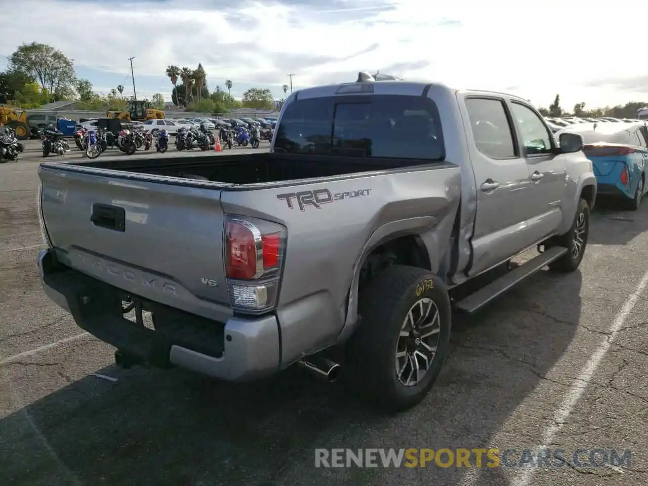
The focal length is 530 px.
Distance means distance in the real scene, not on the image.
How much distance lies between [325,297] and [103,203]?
1.34 m

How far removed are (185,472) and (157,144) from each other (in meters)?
24.7

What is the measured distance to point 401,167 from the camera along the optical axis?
12.3 feet

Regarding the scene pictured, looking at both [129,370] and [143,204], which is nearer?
[143,204]

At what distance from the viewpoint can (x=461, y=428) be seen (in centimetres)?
320

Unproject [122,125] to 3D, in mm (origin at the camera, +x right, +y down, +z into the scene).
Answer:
(-12403, -7205, 32719)

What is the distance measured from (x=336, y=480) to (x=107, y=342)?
146 centimetres

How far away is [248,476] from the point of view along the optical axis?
2764 mm

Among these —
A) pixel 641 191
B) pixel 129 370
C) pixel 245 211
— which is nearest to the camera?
pixel 245 211

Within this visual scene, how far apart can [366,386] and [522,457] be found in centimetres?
93

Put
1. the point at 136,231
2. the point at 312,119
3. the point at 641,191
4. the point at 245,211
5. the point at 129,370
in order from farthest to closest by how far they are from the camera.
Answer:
the point at 641,191
the point at 312,119
the point at 129,370
the point at 136,231
the point at 245,211

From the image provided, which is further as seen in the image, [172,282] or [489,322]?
[489,322]

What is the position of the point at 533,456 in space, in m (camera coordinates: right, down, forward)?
(1.16, 1.18, 2.96)

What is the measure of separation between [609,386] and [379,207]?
2192 millimetres

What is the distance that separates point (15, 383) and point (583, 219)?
589 cm

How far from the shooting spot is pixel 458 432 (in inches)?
124

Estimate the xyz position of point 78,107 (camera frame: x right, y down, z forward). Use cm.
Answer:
(-3649, -2018, 7900)

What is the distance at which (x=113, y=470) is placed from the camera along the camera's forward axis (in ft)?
9.21

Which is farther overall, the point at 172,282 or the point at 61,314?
the point at 61,314

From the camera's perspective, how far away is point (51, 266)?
3.54 meters

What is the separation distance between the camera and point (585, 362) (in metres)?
4.05

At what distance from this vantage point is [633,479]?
9.09 ft

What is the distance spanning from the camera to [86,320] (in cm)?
316
